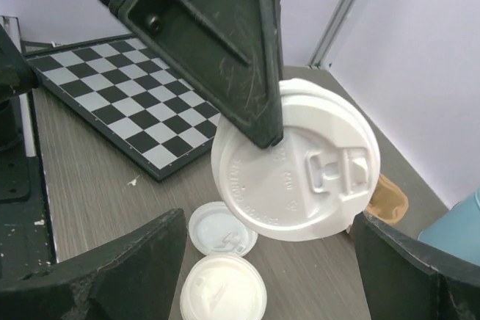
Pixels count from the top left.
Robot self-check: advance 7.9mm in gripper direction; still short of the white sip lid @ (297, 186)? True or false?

True.

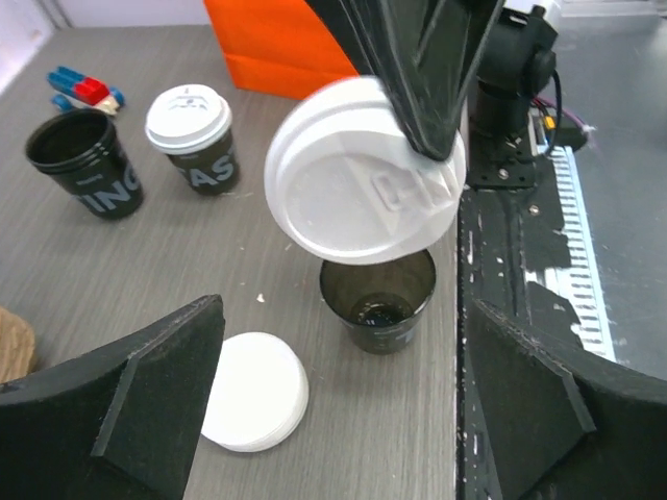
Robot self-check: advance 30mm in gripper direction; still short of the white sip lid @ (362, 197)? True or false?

True.

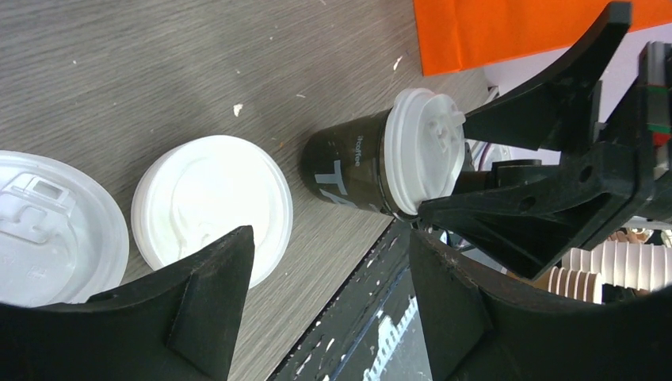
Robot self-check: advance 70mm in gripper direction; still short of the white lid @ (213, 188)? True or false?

False.

